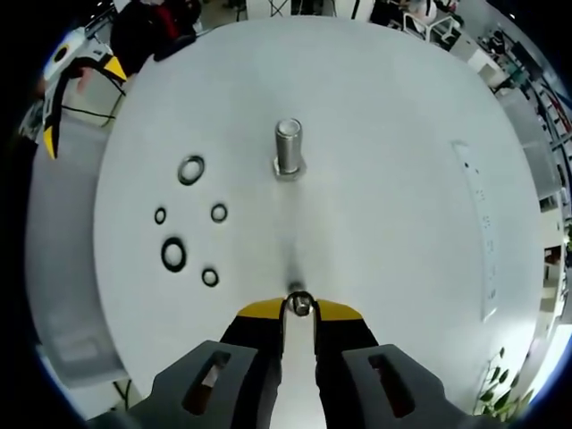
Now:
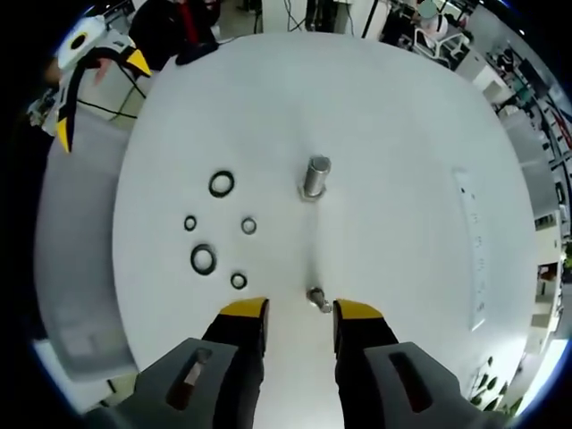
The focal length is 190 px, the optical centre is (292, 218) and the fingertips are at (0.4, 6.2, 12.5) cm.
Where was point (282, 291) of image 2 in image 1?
[259, 287]
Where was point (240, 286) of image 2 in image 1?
[211, 283]
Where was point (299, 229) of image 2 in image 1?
[276, 213]
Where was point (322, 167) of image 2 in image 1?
[290, 131]
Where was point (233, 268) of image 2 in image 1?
[204, 263]
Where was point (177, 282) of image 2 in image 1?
[152, 282]
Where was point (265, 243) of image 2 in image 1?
[239, 232]
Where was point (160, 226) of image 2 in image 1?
[133, 222]
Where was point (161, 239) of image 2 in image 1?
[134, 235]
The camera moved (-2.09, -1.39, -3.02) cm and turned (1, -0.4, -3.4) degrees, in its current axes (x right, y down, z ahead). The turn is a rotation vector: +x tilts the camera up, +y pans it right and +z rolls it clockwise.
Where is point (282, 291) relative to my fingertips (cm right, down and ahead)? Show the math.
In image 1: (259, 287)
Lens distortion: small
Corrected for the turn = (259, 287) rotated by (-1, 0.4, 3.4) degrees = (256, 289)
Shift in x = 256 - 282 = -26 px
Pixels from centre = 256 - 292 = -36 px
Depth = (focal length × move right - pixels from centre × move ahead) / shift = (190 × (-2.09) - (-36) × (-3.02)) / (-26) = (-397.1 - 108.72) / (-26) = -505.82 / (-26) = 19.5 cm
Right of the camera ≈ -1.0 cm
Down from the camera ≈ 7.9 cm
From the fingertips = (right, down, depth) - fingertips = (-1.0, 7.9, 19.5) - (0.4, 6.2, 12.5) = (-1.4, 1.7, 7.0) cm
Between the fingers? no
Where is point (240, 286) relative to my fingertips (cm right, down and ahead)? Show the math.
In image 1: (211, 283)
Lens distortion: too large to triangulate
Depth by eye ≈ 18.9 cm
Right of the camera ≈ -5.6 cm
Down from the camera ≈ 7.3 cm
From the fingertips = (right, down, depth) - fingertips = (-5.6, 7.3, 18.9) - (0.4, 6.2, 12.5) = (-6.0, 1.1, 6.4) cm
Between the fingers? no
